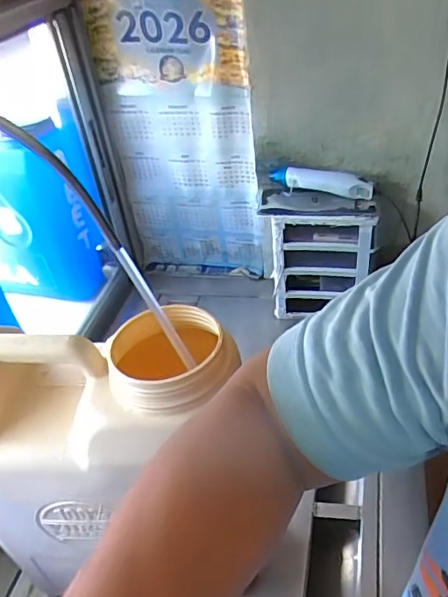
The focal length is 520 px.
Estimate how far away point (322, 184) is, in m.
1.078
